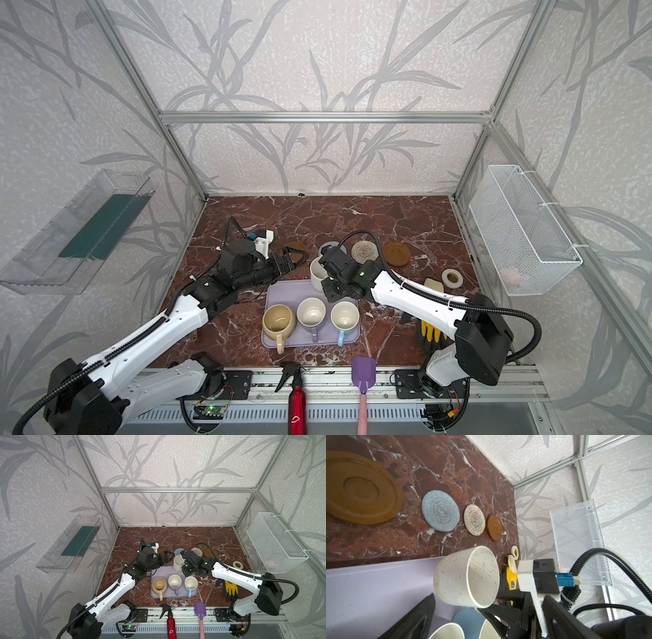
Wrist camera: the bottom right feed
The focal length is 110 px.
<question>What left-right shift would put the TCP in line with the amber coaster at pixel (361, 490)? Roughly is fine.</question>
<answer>left: 21 cm</answer>
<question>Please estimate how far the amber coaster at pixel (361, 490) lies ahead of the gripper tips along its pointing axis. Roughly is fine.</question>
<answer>about 14 cm</answer>
